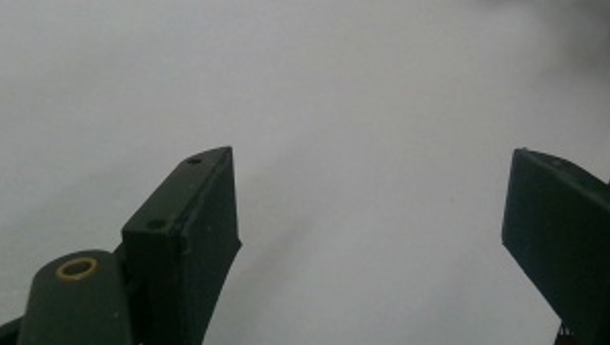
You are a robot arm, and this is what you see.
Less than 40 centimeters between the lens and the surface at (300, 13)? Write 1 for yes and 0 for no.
1
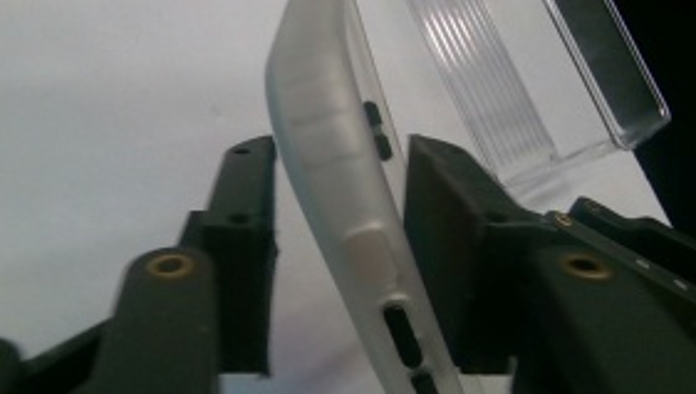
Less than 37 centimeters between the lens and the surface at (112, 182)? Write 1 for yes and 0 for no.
1
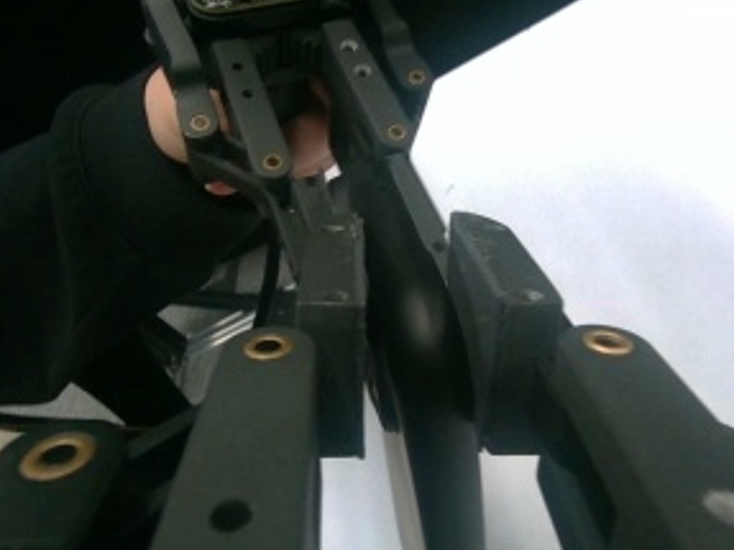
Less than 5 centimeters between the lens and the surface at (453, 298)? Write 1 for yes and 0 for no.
0
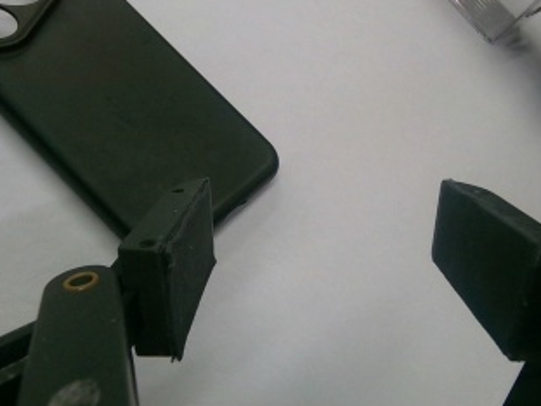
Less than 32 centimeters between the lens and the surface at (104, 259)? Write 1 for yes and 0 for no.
1
